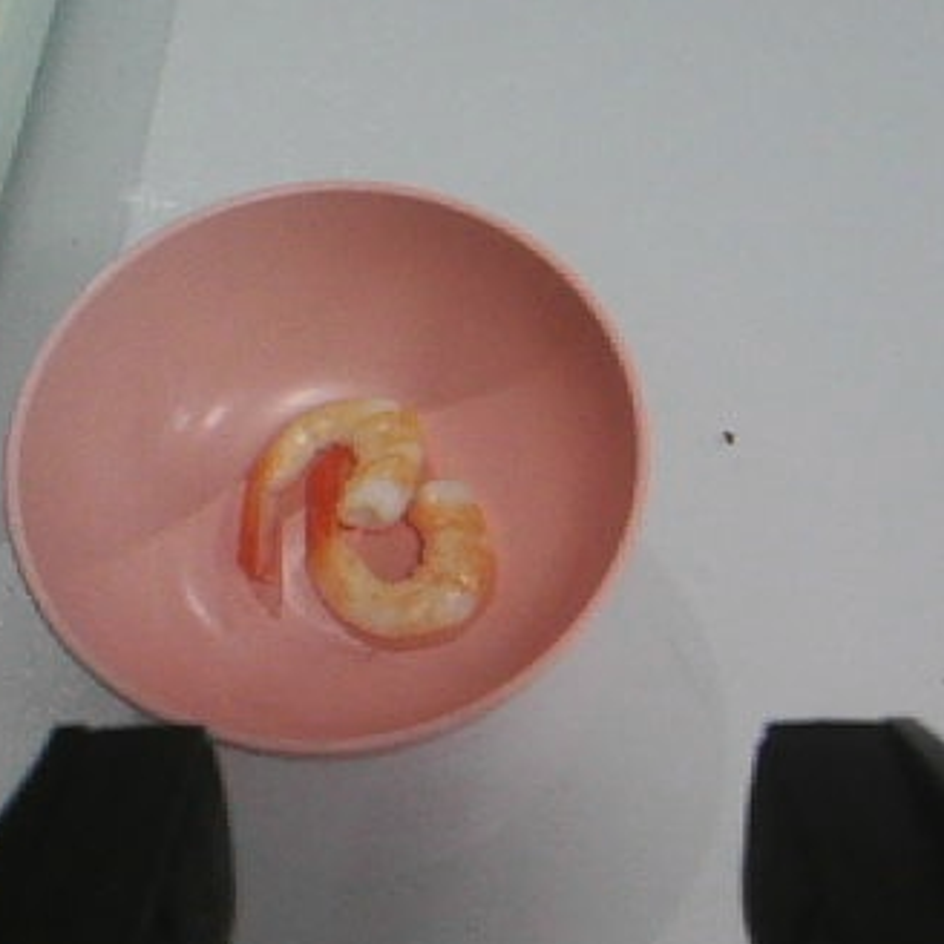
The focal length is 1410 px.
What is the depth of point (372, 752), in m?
0.275
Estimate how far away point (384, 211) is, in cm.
33.0
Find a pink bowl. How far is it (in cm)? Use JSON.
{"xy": [286, 300], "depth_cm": 34.2}
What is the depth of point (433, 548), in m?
0.335
